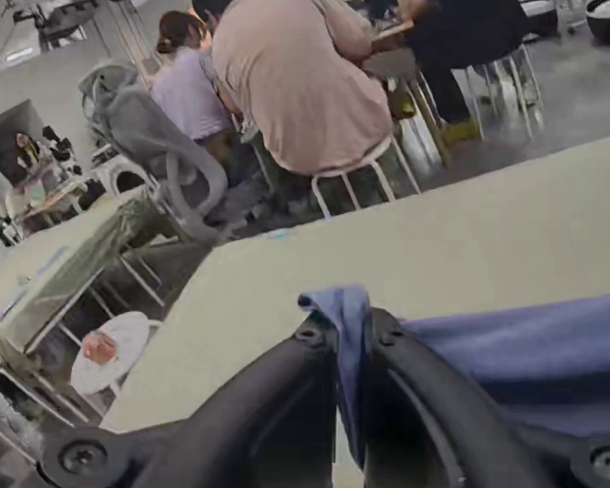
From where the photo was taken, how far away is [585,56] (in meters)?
1.806

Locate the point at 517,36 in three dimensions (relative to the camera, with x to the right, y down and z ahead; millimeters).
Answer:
(948, -884, 1242)

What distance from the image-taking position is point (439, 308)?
0.521m

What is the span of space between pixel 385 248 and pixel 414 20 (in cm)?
117.2

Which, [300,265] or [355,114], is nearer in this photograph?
[300,265]

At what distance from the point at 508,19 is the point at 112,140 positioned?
1749 mm

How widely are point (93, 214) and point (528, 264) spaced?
2134 mm

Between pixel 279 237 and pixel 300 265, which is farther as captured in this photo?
pixel 279 237

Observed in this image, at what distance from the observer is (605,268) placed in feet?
1.291

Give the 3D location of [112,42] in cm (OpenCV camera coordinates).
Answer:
(-394.9, -371.0, 583.1)

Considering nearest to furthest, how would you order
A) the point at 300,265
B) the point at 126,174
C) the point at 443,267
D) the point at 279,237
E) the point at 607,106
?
the point at 443,267, the point at 300,265, the point at 279,237, the point at 607,106, the point at 126,174

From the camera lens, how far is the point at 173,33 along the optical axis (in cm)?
135.2

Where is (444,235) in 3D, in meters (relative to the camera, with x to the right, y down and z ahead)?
(0.253, -0.010, 0.638)

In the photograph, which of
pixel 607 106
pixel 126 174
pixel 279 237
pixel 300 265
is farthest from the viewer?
pixel 126 174

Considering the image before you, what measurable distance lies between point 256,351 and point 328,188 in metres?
0.802

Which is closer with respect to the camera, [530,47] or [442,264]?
[442,264]

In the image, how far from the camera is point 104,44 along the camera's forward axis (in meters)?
5.949

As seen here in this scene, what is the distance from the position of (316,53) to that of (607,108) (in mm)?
1546

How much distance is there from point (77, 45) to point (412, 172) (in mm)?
7101

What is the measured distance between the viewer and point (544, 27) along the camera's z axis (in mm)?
2371

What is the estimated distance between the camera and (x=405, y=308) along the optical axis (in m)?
0.556

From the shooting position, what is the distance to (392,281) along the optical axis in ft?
2.025

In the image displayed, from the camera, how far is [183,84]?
53.61 inches
